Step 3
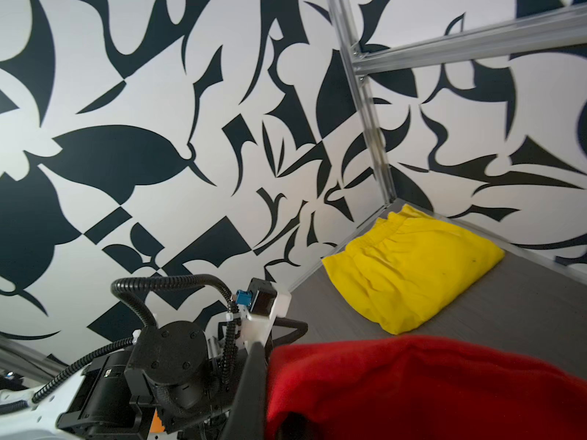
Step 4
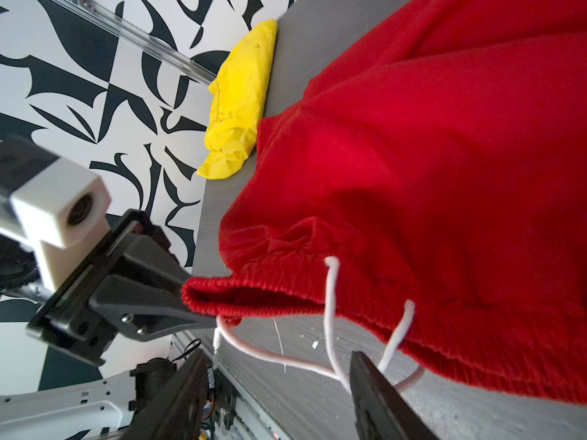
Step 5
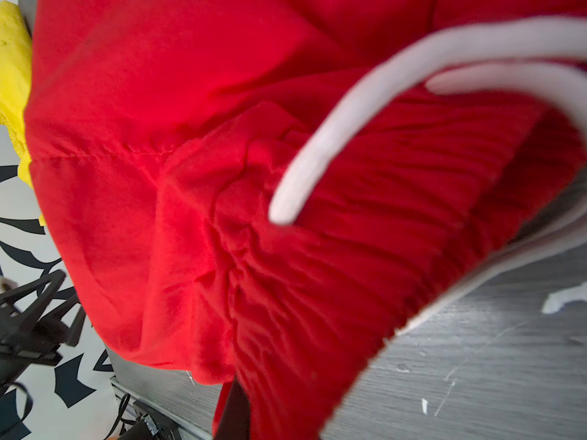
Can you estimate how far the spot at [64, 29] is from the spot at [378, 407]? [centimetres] 28.7
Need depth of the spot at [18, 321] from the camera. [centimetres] 27.6
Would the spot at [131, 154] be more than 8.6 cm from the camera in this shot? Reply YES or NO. YES
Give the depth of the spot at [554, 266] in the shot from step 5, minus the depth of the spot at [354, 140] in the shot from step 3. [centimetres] -61.9
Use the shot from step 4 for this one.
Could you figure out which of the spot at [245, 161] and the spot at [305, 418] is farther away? spot at [245, 161]
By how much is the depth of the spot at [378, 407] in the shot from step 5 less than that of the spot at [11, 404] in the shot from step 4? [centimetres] 16.0
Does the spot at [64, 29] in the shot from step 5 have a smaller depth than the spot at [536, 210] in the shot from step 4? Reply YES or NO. YES
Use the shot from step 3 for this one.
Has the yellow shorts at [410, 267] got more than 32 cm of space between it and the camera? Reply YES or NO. YES
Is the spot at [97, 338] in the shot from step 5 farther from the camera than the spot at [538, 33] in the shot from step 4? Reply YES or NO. YES
